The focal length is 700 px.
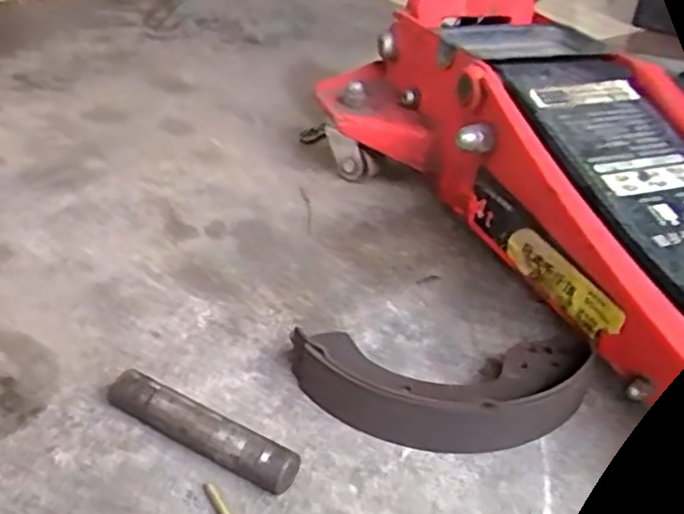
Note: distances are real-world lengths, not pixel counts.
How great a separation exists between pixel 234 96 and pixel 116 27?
1.098ft

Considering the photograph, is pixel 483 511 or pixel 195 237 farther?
pixel 195 237

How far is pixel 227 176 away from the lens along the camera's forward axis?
0.71 metres

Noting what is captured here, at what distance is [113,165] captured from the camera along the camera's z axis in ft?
2.29

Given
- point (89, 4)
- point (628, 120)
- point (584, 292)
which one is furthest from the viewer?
point (89, 4)

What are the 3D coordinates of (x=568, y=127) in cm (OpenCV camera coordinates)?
(17.7, -10.2, 54.9)

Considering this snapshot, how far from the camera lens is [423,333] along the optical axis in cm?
52.6

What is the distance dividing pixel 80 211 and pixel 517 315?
0.39 metres

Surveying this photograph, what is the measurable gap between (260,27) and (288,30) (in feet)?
0.17

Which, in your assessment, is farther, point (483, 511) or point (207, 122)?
point (207, 122)

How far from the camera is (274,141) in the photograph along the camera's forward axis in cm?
77.7

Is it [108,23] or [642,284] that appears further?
[108,23]

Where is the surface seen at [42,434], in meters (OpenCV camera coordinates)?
(-0.180, 0.107, 0.422)

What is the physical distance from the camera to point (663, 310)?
42.5 cm

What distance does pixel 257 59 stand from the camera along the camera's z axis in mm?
998

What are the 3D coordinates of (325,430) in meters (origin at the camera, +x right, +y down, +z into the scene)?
(-0.011, 0.109, 0.441)

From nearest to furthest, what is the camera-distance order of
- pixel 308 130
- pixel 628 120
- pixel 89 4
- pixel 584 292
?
pixel 584 292 → pixel 628 120 → pixel 308 130 → pixel 89 4

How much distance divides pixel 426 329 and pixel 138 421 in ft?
0.71

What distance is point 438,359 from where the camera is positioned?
1.665 ft

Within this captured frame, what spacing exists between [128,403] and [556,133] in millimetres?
368

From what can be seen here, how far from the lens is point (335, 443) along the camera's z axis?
0.43 m

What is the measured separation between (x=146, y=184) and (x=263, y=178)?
0.375ft

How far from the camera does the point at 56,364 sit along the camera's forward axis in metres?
0.47
